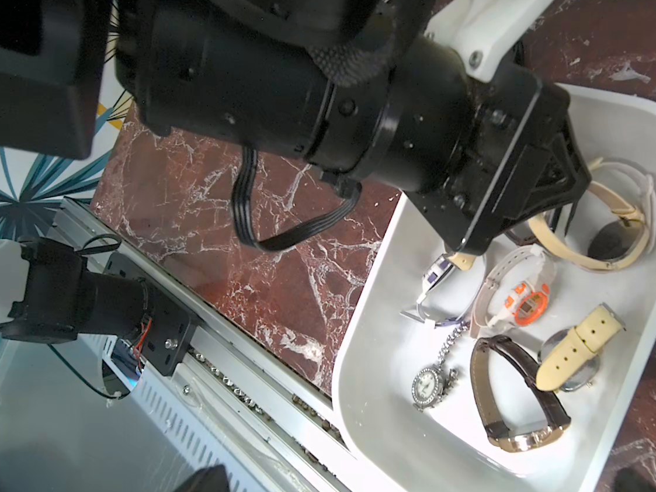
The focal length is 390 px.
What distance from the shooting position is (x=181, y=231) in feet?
1.739

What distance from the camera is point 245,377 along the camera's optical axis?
0.410 m

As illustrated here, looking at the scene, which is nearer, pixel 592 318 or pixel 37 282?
pixel 592 318

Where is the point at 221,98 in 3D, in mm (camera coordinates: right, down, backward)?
(-29, -39, -124)

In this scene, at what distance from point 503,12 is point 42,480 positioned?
707 mm

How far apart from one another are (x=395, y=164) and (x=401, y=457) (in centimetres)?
18.8

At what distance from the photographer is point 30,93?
0.106m

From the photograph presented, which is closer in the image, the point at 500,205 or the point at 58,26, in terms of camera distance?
the point at 58,26

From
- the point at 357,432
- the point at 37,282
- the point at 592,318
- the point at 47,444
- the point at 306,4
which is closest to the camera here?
the point at 306,4

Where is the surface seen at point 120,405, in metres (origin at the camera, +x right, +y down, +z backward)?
(-0.237, 0.177, -0.520)

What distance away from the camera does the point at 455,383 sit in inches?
10.77

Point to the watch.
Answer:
(613,240)

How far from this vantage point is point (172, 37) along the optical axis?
0.114 metres

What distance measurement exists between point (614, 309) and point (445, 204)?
15.3 centimetres

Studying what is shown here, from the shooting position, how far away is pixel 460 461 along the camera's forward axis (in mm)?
254

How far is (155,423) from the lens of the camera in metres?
0.474

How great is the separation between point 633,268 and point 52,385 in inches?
27.94

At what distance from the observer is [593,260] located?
0.711ft
